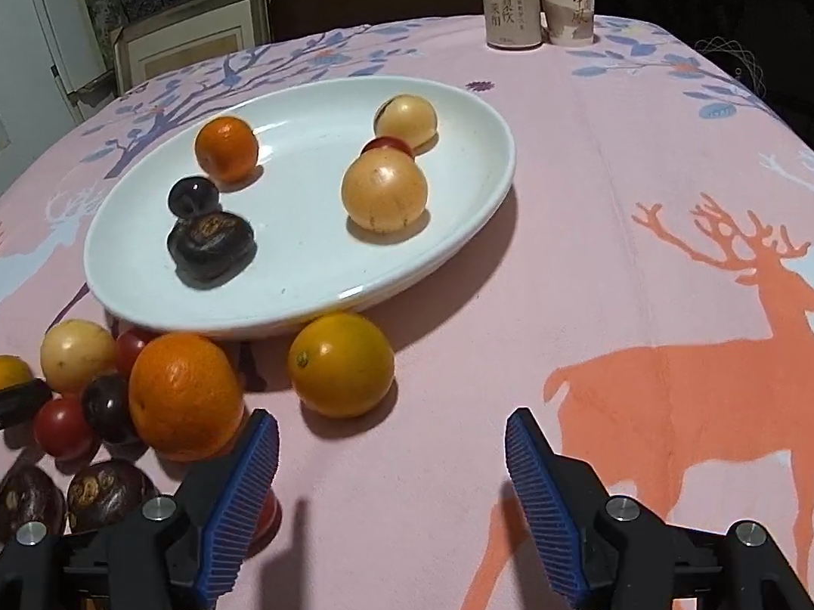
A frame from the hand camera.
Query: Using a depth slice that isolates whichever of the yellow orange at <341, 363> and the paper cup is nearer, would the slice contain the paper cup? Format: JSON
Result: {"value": "no"}
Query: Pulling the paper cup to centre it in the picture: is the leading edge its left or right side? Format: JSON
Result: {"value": "left"}
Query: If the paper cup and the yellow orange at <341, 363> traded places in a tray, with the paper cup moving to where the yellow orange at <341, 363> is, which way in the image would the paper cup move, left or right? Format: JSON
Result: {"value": "left"}
